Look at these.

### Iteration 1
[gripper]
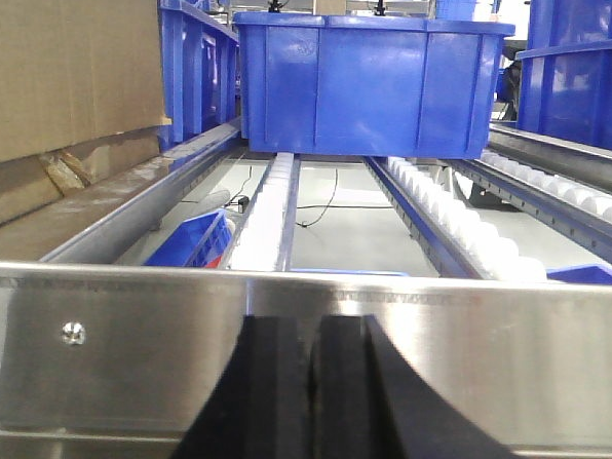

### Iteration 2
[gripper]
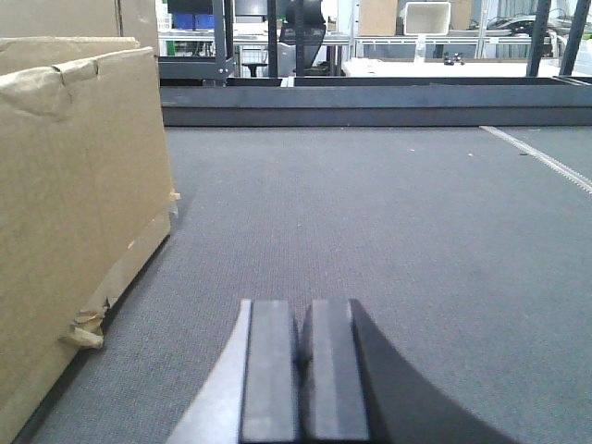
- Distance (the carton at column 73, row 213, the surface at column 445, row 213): 40.7 centimeters
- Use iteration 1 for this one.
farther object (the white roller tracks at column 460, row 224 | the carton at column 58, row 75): The white roller tracks
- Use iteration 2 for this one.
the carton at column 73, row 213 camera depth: 29.3 centimeters
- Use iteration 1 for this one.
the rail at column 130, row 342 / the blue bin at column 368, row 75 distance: 54.1 centimeters
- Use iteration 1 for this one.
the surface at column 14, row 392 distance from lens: 21.0 centimeters
